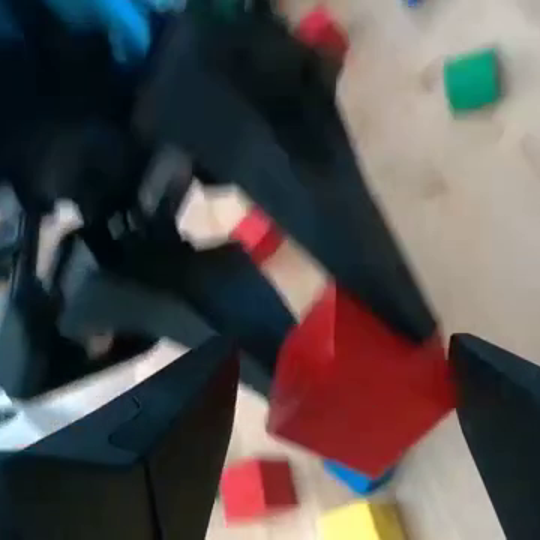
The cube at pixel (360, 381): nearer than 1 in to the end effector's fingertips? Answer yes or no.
Yes.
